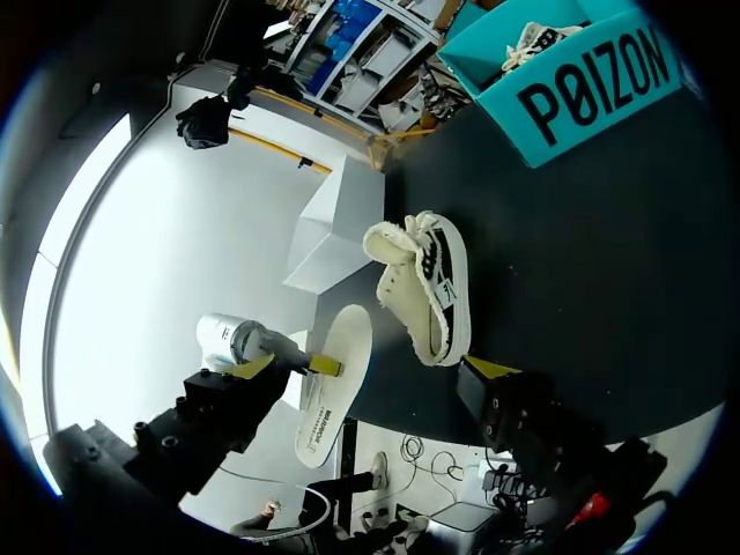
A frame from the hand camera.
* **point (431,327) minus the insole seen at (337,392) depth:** 0.054m
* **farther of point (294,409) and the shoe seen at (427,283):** point (294,409)
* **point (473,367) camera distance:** 0.090m
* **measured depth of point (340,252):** 0.588m
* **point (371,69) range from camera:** 1.579m
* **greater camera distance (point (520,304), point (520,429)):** point (520,304)
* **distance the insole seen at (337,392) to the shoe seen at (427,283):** 0.181m
